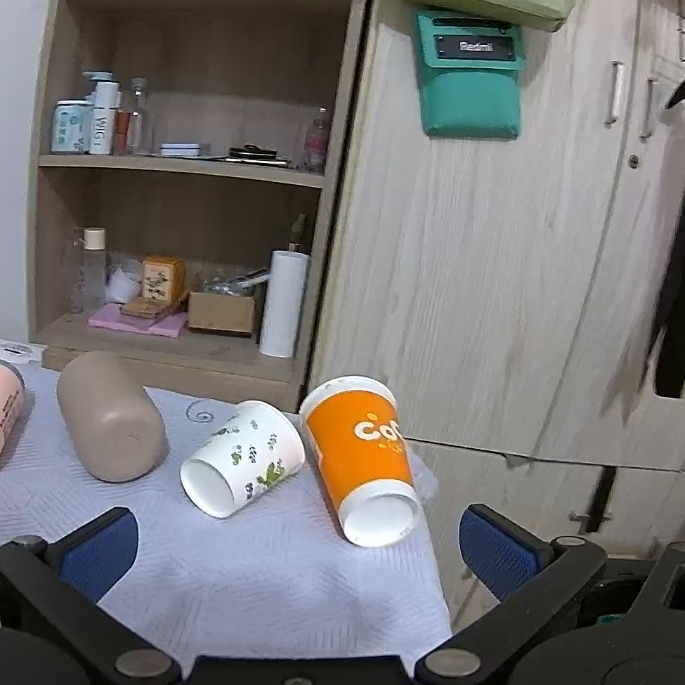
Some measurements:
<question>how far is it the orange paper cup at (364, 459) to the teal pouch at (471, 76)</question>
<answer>51 cm.</answer>
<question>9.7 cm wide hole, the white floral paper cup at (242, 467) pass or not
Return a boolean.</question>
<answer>True</answer>
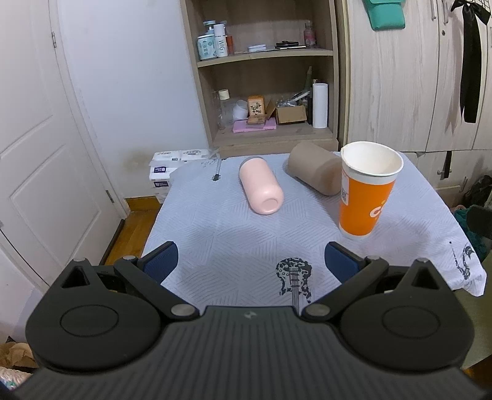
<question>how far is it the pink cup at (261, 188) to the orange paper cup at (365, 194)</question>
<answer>17 cm.</answer>
